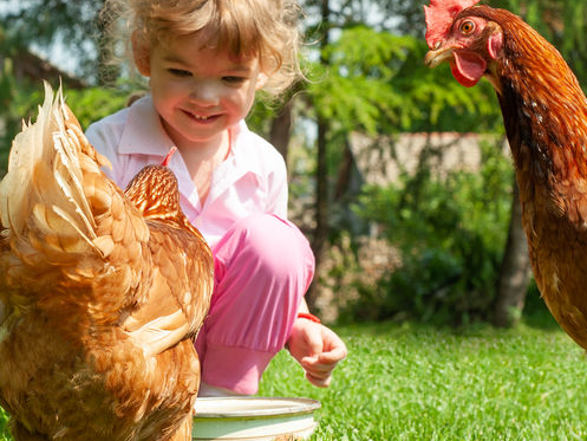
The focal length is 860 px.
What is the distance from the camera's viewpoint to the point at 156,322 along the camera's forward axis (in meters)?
2.21

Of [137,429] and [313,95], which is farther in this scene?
[313,95]

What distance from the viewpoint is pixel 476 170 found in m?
11.4

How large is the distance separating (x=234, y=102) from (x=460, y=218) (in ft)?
24.5

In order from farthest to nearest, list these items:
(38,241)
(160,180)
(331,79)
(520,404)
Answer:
(331,79)
(520,404)
(160,180)
(38,241)

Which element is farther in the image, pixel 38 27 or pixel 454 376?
pixel 38 27

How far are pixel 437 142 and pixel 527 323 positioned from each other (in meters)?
2.49

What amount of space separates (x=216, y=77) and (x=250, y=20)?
247 mm

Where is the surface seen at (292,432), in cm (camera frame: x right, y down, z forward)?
(0, 68, 280)

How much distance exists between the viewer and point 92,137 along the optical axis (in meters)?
3.45

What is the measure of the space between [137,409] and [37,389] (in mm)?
247

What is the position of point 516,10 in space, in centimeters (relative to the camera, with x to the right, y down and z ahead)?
(188, -177, 722)

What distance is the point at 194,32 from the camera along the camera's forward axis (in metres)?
3.14

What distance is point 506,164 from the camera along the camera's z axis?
1073 cm

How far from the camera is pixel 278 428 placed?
276 cm

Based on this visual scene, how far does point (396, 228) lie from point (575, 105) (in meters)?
8.21

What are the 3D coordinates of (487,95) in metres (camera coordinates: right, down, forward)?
(1.89, -1.22, 8.37)

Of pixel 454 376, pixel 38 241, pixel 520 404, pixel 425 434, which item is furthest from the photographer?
pixel 454 376

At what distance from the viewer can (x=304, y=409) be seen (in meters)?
2.80

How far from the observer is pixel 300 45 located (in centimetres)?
448

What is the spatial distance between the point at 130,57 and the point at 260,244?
119cm

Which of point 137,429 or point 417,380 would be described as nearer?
point 137,429

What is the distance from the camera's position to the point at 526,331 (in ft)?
27.4
